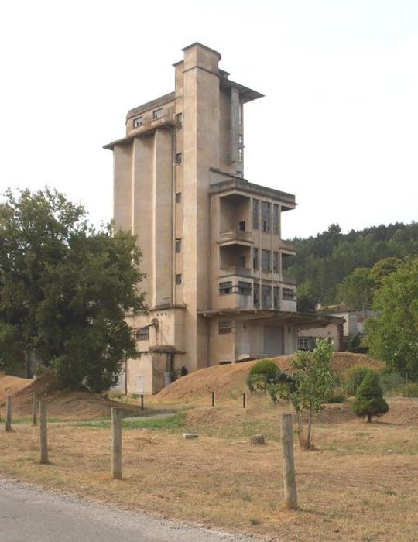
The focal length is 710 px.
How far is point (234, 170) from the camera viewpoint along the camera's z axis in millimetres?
66562

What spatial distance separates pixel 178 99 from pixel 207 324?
68.4 feet

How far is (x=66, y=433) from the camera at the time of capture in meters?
23.8

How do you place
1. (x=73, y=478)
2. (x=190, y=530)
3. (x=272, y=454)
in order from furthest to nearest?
(x=272, y=454)
(x=73, y=478)
(x=190, y=530)

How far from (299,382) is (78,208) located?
22.0 metres

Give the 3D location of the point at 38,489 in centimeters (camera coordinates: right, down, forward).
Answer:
(-289, 370, 1208)

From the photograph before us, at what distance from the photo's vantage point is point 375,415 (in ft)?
85.4

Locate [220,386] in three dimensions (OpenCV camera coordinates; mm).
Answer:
(769, 7421, 45812)

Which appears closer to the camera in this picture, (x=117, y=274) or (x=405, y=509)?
(x=405, y=509)

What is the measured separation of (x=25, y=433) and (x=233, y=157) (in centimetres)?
4612

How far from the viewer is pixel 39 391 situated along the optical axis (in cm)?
3897

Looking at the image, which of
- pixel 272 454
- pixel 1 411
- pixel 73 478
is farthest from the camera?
pixel 1 411

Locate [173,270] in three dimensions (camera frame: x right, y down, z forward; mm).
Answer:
(-3256, -35, 64625)

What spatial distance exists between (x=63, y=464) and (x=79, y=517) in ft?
19.5

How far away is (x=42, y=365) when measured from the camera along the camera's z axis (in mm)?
40844

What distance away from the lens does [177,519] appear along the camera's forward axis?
9586 millimetres

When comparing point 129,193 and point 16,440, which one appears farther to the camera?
point 129,193

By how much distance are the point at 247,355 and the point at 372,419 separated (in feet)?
111

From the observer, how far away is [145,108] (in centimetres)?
7131

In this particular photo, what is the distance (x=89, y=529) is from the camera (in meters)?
8.89

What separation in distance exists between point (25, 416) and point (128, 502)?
2524cm

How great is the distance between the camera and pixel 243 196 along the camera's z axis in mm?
62844

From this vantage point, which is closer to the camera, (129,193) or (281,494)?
(281,494)
